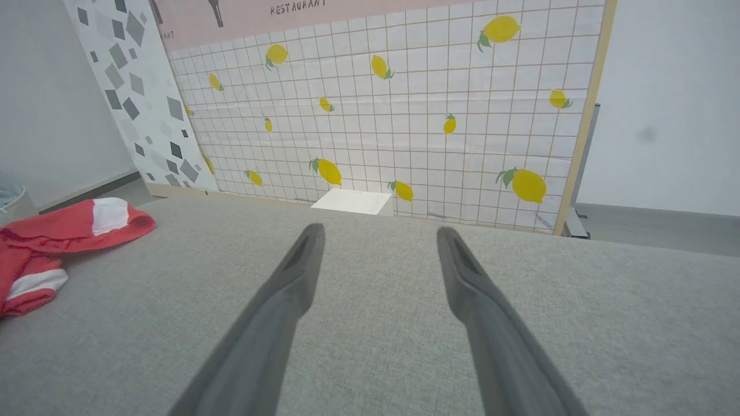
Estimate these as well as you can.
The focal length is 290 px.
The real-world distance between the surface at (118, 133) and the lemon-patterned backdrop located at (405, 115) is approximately 70.8 inches.
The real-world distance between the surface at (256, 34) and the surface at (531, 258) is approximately 35.2 inches.
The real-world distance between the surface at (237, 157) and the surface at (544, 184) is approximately 39.8 inches.
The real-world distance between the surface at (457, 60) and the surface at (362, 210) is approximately 17.3 inches.
